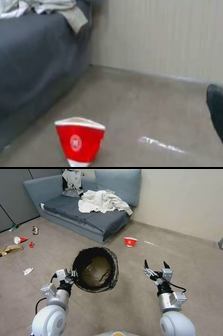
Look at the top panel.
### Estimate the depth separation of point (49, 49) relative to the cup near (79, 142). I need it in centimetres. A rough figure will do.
roughly 17 centimetres

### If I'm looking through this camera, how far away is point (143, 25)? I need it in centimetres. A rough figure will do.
roughly 122 centimetres

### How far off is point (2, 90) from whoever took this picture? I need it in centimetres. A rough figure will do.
roughly 76 centimetres

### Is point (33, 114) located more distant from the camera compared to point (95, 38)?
no

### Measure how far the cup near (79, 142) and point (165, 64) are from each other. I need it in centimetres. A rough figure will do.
roughly 60 centimetres

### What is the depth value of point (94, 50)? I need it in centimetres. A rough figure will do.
roughly 134 centimetres

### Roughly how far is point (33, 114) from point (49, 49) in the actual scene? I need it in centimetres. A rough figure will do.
roughly 19 centimetres

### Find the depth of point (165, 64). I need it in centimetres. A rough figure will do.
roughly 123 centimetres

